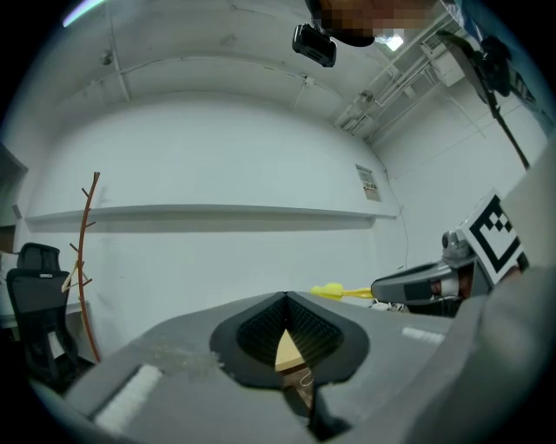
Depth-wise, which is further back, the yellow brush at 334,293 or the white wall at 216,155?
the white wall

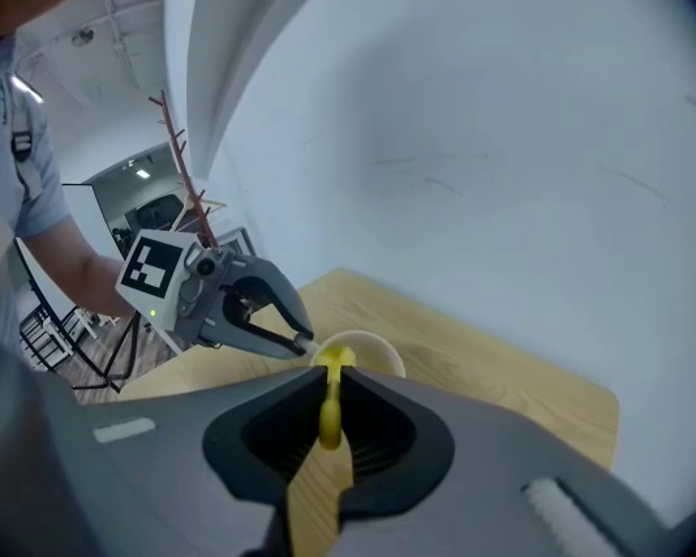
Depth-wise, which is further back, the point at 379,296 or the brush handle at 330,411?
the point at 379,296

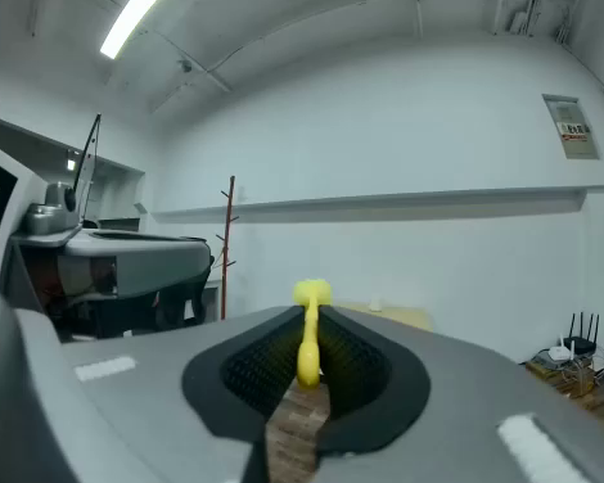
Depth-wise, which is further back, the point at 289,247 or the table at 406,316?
the point at 289,247

